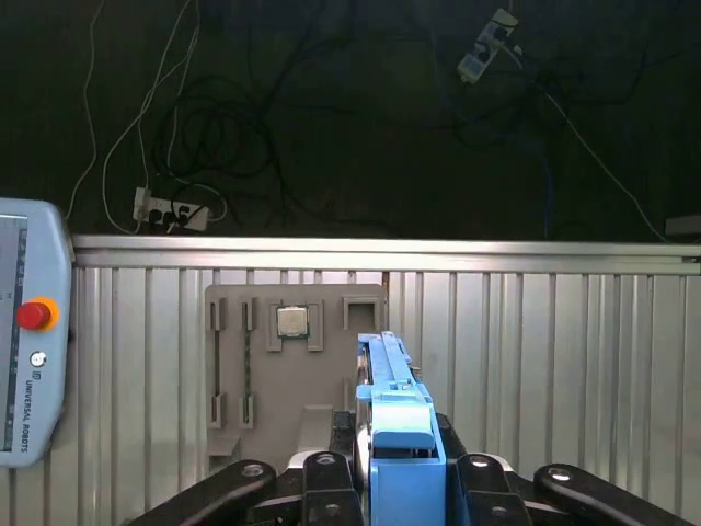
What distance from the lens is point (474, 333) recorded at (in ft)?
1.693

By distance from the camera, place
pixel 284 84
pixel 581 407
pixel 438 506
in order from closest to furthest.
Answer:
pixel 438 506 < pixel 581 407 < pixel 284 84

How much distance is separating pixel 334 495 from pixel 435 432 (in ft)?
0.140

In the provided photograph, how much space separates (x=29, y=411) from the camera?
0.473 metres

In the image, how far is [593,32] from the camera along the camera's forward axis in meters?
1.352

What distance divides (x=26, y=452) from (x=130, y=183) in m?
1.028

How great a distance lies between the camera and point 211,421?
0.481 metres

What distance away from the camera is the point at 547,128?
1.360m

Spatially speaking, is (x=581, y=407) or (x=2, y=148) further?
(x=2, y=148)

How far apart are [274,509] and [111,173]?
147.3 centimetres

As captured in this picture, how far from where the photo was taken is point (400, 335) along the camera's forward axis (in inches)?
20.25

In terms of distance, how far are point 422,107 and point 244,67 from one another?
1.849 feet

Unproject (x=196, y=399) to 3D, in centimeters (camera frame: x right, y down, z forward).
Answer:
(-18.3, 15.4, 51.1)

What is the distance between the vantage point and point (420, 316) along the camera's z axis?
0.516 m

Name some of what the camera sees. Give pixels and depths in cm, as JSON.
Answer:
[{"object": "disk", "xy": [363, 442], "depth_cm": 12.9}]

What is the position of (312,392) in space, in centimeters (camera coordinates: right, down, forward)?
(-4.4, 14.4, 50.3)

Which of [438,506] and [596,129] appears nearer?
[438,506]

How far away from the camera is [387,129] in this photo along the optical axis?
1342 mm
